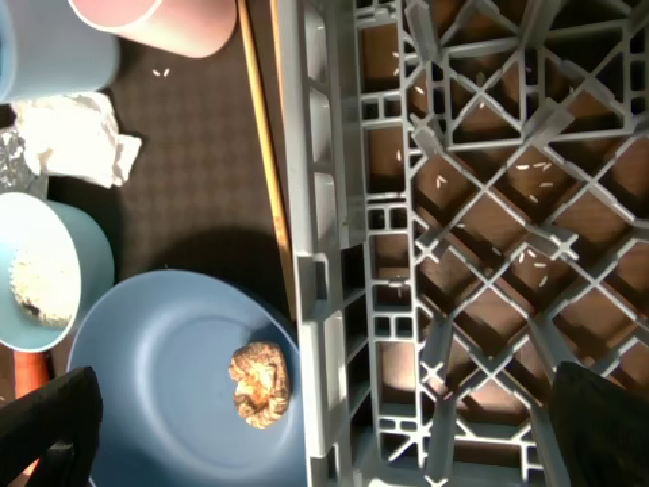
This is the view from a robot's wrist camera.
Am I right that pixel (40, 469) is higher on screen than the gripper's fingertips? No.
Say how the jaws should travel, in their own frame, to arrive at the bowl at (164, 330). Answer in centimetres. It's 12 cm left, 13 cm down and 20 cm forward.
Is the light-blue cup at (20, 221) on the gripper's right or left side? Pretty sure it's left.
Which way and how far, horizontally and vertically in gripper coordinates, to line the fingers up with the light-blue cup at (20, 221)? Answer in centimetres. It's 24 cm left and 6 cm down.
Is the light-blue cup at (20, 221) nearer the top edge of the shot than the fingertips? Yes.
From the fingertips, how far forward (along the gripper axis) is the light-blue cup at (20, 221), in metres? 0.24 m.
